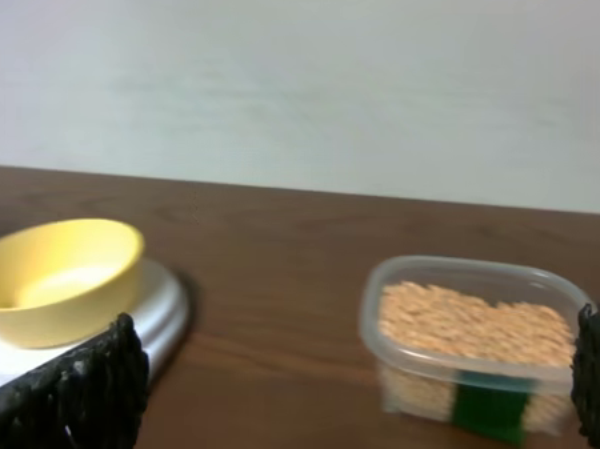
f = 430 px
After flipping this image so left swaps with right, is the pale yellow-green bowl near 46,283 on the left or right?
right

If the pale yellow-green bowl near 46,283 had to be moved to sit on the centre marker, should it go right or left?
right

